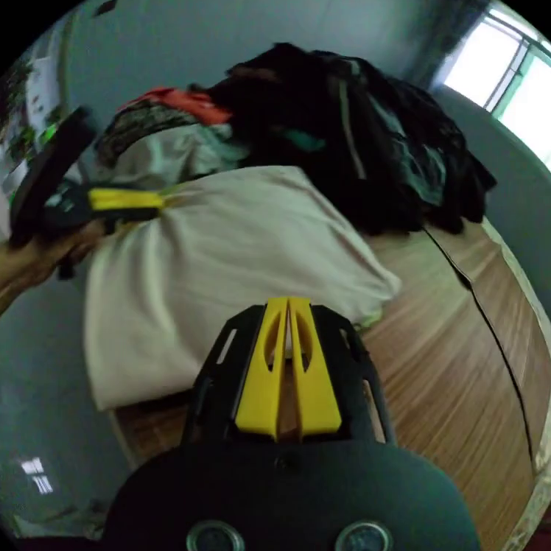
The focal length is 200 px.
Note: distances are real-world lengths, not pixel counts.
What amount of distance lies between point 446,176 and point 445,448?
0.672 m

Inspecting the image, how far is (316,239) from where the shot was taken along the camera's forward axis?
270mm

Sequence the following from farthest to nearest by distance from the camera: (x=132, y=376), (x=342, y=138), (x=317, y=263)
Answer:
1. (x=342, y=138)
2. (x=317, y=263)
3. (x=132, y=376)

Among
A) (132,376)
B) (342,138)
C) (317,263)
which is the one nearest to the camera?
(132,376)

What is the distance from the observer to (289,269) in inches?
9.38

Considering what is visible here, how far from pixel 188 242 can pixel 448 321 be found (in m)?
0.492

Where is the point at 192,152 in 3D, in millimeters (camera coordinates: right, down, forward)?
(-165, -245, 359)

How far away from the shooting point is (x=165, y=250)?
0.758ft

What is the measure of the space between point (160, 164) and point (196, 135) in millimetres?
96

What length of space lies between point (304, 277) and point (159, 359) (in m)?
0.177

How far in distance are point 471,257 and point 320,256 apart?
2.089 feet

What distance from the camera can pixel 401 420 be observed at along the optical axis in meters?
0.212

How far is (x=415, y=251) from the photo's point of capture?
425mm

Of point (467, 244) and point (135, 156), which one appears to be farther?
point (467, 244)

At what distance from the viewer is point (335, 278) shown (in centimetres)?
24.4

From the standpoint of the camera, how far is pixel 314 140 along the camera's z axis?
0.429 metres

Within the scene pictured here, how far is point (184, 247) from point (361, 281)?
0.222 meters

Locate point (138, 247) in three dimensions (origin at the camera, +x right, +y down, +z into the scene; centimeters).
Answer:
(-17.0, -4.0, 22.7)

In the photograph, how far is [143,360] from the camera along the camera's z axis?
0.536 ft

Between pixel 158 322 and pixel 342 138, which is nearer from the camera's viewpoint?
pixel 158 322

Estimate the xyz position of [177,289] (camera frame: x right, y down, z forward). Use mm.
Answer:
(-103, 12, 205)

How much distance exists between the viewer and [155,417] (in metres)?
0.178

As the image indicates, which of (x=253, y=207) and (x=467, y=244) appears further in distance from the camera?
(x=467, y=244)
